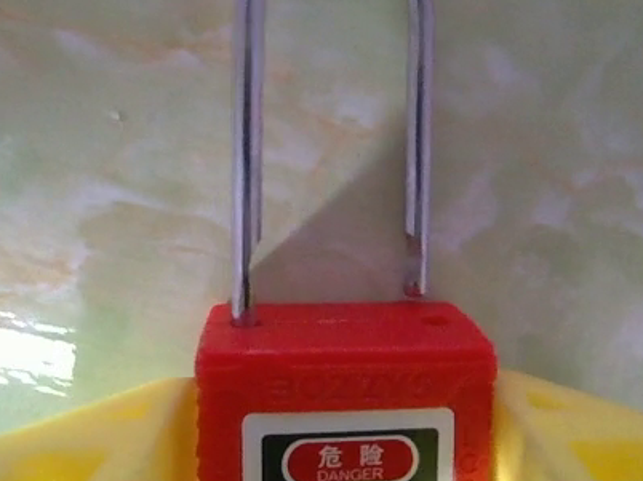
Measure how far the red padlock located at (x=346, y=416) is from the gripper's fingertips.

About 1.7 centimeters

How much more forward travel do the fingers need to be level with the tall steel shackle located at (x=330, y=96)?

About 2.1 centimeters

